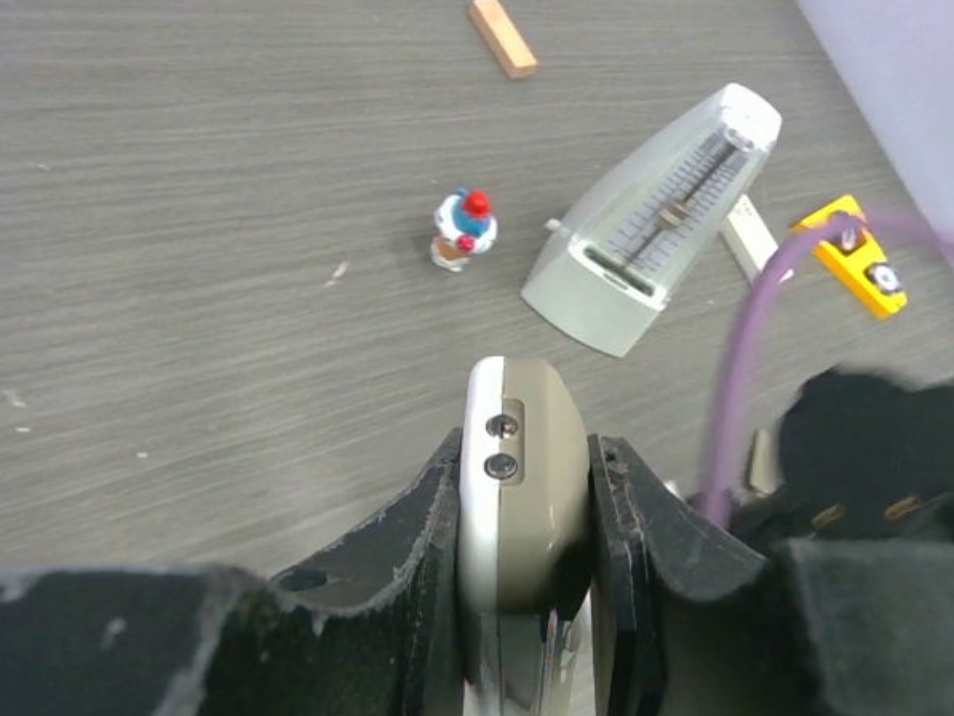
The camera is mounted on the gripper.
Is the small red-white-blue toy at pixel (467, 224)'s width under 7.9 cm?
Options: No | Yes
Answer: Yes
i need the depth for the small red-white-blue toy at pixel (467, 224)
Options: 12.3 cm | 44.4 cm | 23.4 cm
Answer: 44.4 cm
